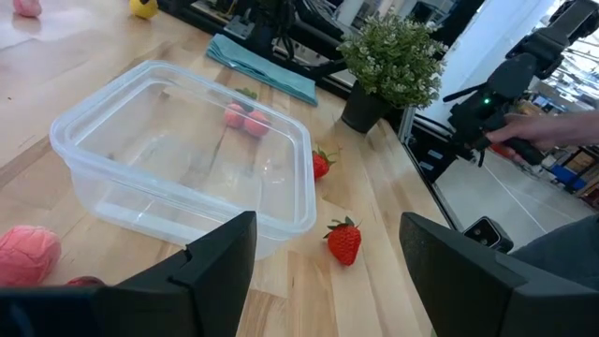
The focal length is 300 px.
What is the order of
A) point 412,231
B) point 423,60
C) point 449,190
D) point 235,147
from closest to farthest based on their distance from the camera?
point 412,231, point 235,147, point 423,60, point 449,190

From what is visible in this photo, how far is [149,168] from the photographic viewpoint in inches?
10.87

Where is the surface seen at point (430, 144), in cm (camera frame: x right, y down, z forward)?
(34.9, -7.3, 81.9)

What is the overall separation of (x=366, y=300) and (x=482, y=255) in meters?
0.228

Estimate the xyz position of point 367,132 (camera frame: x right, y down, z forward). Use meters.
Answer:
(0.135, -0.081, 0.629)

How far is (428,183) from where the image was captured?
57.4 cm

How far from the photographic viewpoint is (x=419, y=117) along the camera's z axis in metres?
0.826

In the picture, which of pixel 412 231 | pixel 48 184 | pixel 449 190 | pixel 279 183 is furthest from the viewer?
pixel 449 190

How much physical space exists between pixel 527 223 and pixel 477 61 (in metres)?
1.778

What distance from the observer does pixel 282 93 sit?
58.0 centimetres

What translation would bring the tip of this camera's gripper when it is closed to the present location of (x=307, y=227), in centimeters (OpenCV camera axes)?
(-0.6, 2.0, 10.4)

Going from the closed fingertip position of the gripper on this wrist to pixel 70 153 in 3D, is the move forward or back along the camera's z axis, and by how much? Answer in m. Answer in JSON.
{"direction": "forward", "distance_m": 0.061}

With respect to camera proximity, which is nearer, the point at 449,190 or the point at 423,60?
the point at 423,60

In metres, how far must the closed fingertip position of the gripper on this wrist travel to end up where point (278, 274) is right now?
0.162

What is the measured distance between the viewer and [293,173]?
0.281 metres

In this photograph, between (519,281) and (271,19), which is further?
(271,19)

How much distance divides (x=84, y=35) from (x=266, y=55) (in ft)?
1.141

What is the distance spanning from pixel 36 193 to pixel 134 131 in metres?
0.094

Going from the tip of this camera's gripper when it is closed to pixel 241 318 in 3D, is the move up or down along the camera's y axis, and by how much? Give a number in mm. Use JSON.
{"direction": "down", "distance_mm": 83}

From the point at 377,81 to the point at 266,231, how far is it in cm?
38.8

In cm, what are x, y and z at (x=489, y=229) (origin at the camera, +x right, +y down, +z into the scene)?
(25.8, 8.0, 41.3)

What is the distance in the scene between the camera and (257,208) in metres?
0.301

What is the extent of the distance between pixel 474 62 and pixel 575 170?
7.828ft

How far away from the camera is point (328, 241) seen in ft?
1.001

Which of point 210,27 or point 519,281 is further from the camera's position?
point 210,27

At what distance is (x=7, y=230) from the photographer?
18.4cm

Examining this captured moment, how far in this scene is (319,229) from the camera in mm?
321
